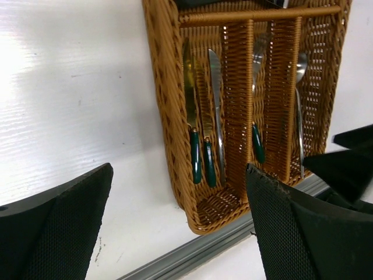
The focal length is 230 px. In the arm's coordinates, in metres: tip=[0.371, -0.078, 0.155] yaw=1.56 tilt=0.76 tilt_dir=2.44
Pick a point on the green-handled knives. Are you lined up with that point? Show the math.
Green-handled knives: at (195, 157)
Spot straight below the gripper: (118, 122)
Offset right in the picture ≈ 0.097 m
Offset up in the picture ≈ -0.058 m
Picture right, in the arm's axes = (cos(yaw), sin(yaw)) = (cos(1.56), sin(1.56)) = (0.011, 1.000)
Picture up, in the arm's axes = (-sin(yaw), cos(yaw)) = (-1.000, 0.011)
Move = offset right * picture right + offset up * picture up = 0.097 * (0.011, 1.000) + (-0.058) * (-1.000, 0.011) = (0.059, 0.096) m
Target = tip + move = (0.371, -0.078) + (0.059, 0.096) = (0.430, 0.018) m
Length of the move = sqrt(0.059^2 + 0.096^2) = 0.113 m
Lined up (within 0.02 m)? 0.113 >= 0.02, so no
